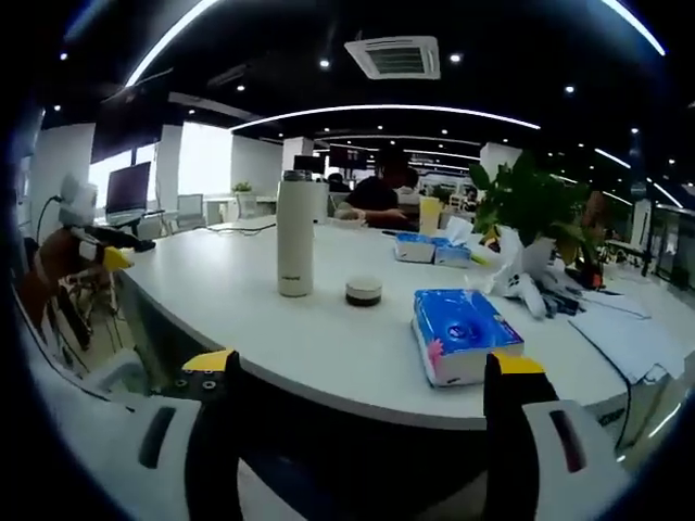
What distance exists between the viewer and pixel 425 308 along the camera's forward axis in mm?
266

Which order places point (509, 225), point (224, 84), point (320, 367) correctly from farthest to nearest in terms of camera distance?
point (224, 84)
point (509, 225)
point (320, 367)

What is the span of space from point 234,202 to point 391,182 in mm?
3799

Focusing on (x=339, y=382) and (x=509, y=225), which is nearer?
(x=339, y=382)

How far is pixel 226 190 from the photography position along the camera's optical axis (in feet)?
16.161

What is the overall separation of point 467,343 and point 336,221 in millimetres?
948

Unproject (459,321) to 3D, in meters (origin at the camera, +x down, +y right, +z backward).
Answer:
(0.078, 0.112, -0.231)

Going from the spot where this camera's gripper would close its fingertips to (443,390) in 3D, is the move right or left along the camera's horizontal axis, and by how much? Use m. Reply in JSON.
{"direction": "right", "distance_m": 0.075}

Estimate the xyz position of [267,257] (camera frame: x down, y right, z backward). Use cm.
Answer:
(1.4, -24.9, -58.2)

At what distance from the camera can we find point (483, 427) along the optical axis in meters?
0.149

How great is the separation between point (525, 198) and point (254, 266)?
0.634 metres

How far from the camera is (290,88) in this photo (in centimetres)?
337.6

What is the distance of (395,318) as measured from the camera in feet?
1.101

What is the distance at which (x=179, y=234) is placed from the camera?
0.798 m

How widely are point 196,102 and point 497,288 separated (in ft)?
17.479

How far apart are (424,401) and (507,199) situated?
1.422ft

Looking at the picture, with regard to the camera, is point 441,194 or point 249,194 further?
point 249,194

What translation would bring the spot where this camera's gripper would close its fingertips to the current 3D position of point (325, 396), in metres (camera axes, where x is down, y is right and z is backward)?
(0.086, -0.045, -0.063)

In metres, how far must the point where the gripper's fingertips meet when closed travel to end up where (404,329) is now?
0.194

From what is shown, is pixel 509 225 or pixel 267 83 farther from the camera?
pixel 267 83

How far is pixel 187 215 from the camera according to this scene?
101.96 inches

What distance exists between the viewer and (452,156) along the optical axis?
5261 millimetres

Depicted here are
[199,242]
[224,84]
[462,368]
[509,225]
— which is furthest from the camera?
[224,84]

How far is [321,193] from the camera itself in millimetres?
1137

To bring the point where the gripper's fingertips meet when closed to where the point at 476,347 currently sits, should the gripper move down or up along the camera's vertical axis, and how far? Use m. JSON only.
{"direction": "down", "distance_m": 0.037}

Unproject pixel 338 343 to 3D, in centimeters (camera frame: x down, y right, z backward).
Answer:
(11.5, -2.7, -27.2)

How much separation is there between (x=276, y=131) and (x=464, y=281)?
671.5cm
